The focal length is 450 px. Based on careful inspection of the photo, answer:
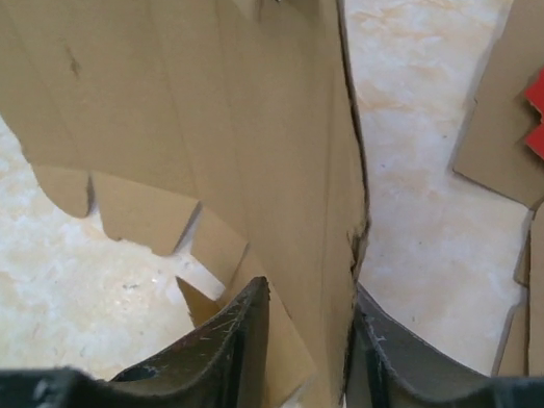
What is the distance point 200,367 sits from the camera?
78 millimetres

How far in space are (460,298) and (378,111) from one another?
6.25 inches

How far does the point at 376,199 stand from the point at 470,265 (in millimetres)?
81

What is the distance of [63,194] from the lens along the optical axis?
0.354 metres

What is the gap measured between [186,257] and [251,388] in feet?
0.758

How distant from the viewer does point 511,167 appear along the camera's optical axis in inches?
12.28

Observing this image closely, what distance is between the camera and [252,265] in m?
0.309

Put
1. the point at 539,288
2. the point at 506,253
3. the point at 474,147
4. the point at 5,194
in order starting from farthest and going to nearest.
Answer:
the point at 5,194, the point at 474,147, the point at 506,253, the point at 539,288

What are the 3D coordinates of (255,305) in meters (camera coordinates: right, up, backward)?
(-0.004, -0.027, -0.117)

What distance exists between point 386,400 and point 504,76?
0.335m

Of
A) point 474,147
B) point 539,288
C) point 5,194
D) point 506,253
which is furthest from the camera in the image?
point 5,194

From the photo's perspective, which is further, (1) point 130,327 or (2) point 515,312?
(1) point 130,327

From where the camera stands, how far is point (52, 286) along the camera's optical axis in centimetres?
33.2

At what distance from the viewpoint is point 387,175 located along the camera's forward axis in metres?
0.332

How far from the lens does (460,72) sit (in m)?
0.363

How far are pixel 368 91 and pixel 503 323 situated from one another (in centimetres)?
20.6

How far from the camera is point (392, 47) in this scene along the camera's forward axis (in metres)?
0.383

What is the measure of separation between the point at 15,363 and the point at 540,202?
37.9cm

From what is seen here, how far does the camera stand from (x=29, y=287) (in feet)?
1.096

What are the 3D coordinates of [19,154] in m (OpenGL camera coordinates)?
(-0.203, 0.039, -0.386)

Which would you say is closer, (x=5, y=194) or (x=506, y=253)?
(x=506, y=253)

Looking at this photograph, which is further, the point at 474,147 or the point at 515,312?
the point at 474,147

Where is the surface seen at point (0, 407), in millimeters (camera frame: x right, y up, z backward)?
(-20, -15, -34)
